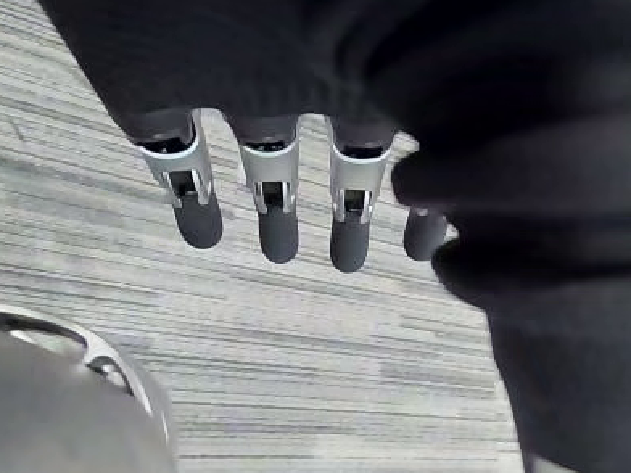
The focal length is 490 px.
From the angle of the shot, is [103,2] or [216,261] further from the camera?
[216,261]

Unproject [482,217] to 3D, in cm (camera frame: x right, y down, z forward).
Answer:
(2.1, -0.2, 6.0)

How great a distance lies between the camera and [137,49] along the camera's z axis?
0.277ft

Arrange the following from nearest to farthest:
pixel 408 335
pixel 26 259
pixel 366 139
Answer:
pixel 366 139 < pixel 26 259 < pixel 408 335

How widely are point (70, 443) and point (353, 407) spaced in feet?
1.81

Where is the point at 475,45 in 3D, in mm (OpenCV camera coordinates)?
(17, -20, 55)

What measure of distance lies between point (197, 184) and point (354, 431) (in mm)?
554

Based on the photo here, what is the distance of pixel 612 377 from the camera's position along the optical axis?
5.3cm

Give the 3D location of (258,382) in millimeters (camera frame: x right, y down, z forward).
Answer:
(-71, 183, 582)

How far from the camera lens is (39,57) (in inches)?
22.45

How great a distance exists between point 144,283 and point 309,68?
0.52 m

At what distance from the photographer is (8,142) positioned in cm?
53.2

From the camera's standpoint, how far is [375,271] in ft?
2.31

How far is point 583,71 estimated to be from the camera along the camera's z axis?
1.92 inches

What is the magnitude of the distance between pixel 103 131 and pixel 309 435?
442 millimetres

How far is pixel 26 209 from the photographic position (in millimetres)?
521

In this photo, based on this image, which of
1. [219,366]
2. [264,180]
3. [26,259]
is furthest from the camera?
[219,366]

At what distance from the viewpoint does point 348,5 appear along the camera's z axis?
2.49 inches

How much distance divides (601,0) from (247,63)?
0.05m

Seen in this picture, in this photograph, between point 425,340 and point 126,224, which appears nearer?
point 126,224

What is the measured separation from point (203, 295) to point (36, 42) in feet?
1.08

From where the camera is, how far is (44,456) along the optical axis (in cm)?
11.3

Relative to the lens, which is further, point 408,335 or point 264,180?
point 408,335
